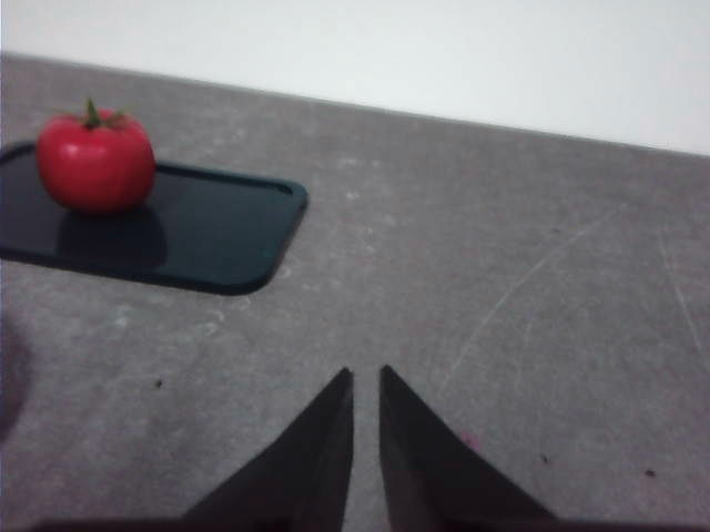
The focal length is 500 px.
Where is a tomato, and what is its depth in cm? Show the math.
Location: (94, 155)
Opposite edges: (73, 115), (121, 210)
Size in the image = sqrt((121 - 73)**2 + (210 - 115)**2) = 106 px
Actual size ~ 7.2 cm
Distance = focal length * actual size / size in the image = 500 * 7.2 / 106 = 34.0 cm
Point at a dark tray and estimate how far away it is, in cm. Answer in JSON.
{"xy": [211, 232], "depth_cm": 37.0}
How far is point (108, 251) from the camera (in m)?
0.336
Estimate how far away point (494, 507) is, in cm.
6.8
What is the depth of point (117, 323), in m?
0.288
